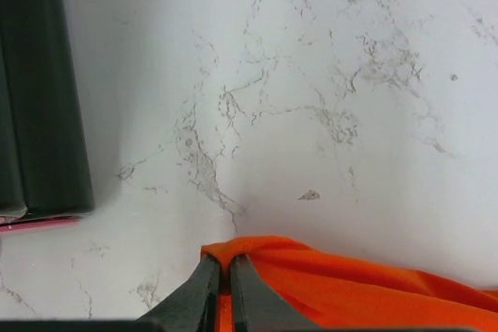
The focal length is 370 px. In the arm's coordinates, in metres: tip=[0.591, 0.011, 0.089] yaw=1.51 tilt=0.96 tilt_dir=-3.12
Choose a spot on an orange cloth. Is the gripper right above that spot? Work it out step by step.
Orange cloth: pixel (340, 291)
Where the gripper would land: (241, 251)
Offset right in the image ≈ 0.054 m
Offset up in the image ≈ -0.021 m
Image right, in the arm's axes = (cos(yaw), sin(yaw)) = (cos(1.51), sin(1.51)) = (0.061, 0.998)
Image up, in the arm's axes = (-sin(yaw), cos(yaw)) = (-0.998, 0.061)
Move = offset right * image right + offset up * image up = 0.054 * (0.061, 0.998) + (-0.021) * (-0.998, 0.061) = (0.024, 0.053) m
Goal = tip + move = (0.591, 0.011) + (0.024, 0.053) = (0.615, 0.064) m
Distance to move = sqrt(0.024^2 + 0.053^2) = 0.058 m
Lined up (within 0.02 m)? 0.058 >= 0.02, so no
